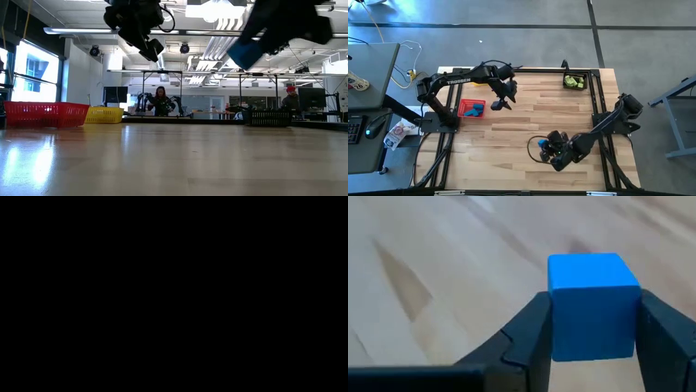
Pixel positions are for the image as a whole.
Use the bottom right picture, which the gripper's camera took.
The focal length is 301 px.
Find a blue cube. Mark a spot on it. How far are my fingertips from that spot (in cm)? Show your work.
Where the fingertips would meet: pixel (591, 304), depth ≈ 10.9 cm
Blue cube: pixel (592, 303), depth ≈ 9.9 cm
Ahead = object depth - fingertip depth = 9.9 - 10.9 = -1.0 cm
Right of the fingertips ≈ -0.1 cm
Down from the fingertips ≈ -0.2 cm
Distance = √(ahead² + right² + down²) = √((-1.0)² + (-0.1)² + (-0.2)²) = 1.0 cm
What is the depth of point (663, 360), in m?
0.07
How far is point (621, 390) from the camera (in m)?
0.20
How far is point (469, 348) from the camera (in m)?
0.25
